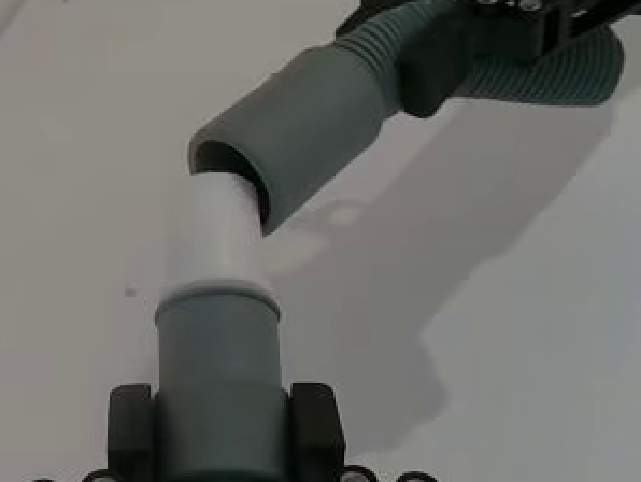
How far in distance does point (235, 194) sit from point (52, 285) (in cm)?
23.0

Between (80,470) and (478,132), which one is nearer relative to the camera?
(80,470)

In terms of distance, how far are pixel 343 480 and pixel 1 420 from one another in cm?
23.2

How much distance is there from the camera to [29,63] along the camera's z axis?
0.513m

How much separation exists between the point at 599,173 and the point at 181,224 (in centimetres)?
25.4

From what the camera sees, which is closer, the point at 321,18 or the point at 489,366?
the point at 489,366

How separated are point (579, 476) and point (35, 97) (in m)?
0.358

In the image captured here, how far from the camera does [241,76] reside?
467 mm

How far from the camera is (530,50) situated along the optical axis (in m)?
0.207

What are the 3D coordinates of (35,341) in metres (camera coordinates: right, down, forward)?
(-0.127, 0.044, 0.364)

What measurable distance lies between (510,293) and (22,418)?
0.205 m

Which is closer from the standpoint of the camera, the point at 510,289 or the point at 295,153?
the point at 295,153

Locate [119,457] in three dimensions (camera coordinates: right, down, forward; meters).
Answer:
(-0.037, 0.040, 0.150)

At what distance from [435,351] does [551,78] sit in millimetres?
140

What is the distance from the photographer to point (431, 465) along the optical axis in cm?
30.4

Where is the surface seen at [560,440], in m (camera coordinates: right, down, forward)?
(0.083, 0.070, 0.307)

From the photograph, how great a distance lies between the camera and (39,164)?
0.448 m

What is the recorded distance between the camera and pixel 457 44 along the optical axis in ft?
0.689

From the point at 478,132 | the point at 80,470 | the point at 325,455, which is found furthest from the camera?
the point at 478,132

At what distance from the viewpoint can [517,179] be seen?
15.32 inches

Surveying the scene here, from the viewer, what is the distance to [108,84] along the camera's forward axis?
1.588 ft

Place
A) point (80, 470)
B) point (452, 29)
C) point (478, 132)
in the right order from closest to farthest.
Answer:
1. point (452, 29)
2. point (80, 470)
3. point (478, 132)

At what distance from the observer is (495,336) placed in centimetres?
33.8
